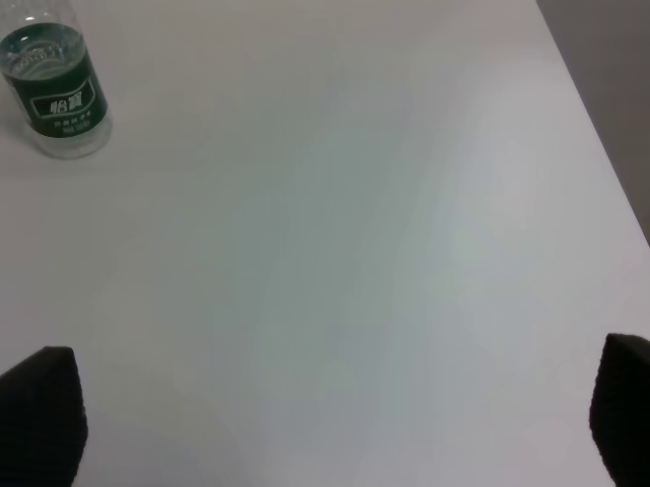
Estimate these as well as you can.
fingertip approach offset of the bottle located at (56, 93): 12.7 in
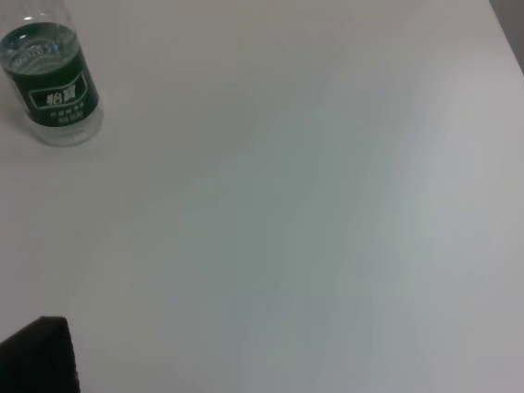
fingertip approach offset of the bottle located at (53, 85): 12.7 in
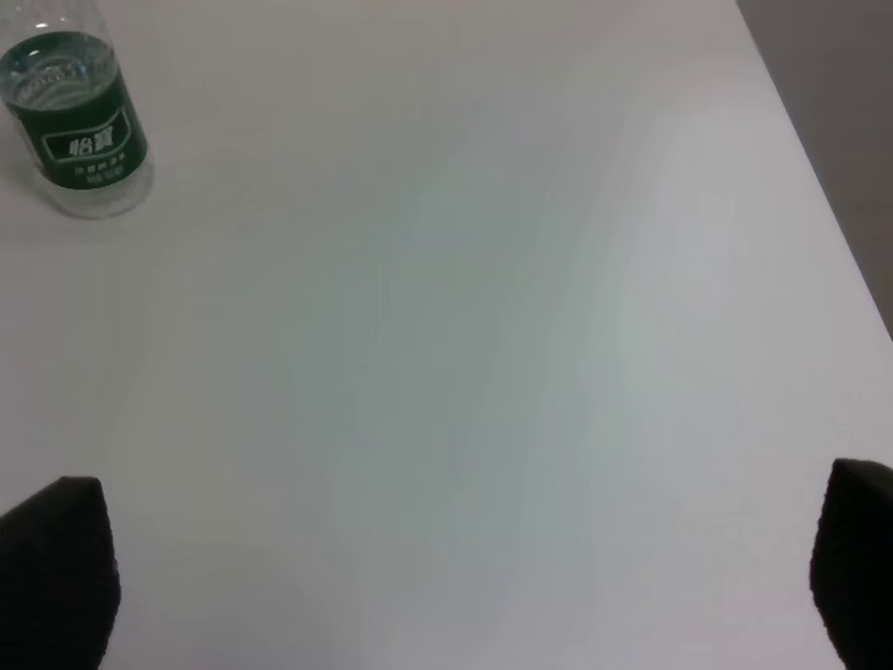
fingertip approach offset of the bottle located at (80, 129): 12.8 in
